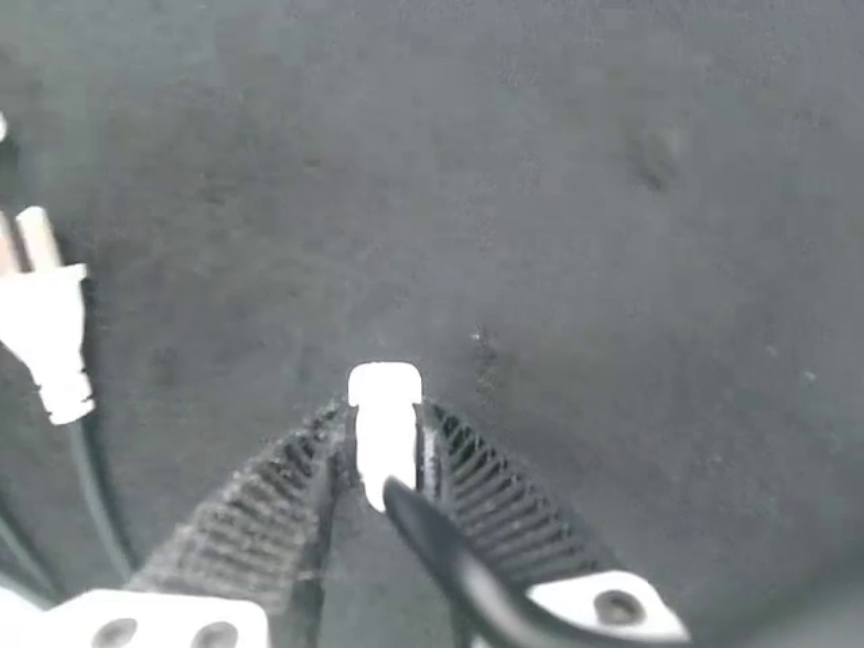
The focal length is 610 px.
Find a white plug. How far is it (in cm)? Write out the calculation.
Pixel: (385, 390)
Edges: (385, 362), (385, 481)
Size in pixels = 481 - 362 = 119 px
Real size ≈ 2.4 cm
Distance from the camera = focal length × real size / size in pixels = 610 × 2.4 / 119 = 12.3 cm
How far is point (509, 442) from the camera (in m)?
0.178
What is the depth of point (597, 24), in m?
0.174
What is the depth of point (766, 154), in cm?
18.1
